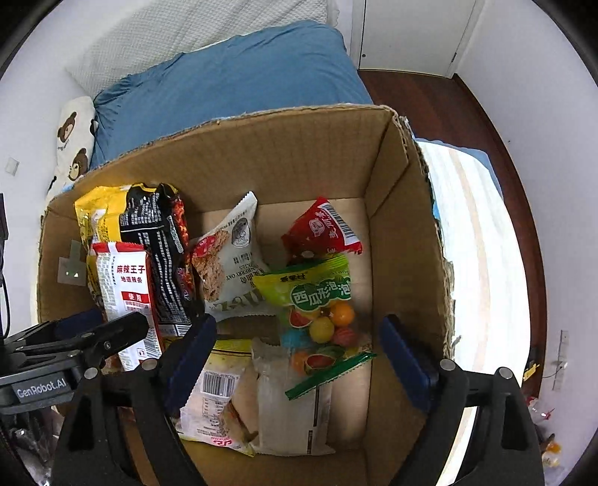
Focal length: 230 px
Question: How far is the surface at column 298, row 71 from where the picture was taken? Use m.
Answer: Maybe 0.639 meters.

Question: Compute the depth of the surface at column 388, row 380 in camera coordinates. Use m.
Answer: 0.128 meters, roughly.

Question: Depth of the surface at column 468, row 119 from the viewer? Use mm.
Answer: It's roughly 1057 millimeters from the lens.

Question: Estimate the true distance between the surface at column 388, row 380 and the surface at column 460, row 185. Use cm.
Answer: They're about 18.9 centimeters apart.

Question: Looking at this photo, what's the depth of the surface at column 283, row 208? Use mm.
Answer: It's about 190 millimeters away.

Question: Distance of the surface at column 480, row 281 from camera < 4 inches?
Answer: No.

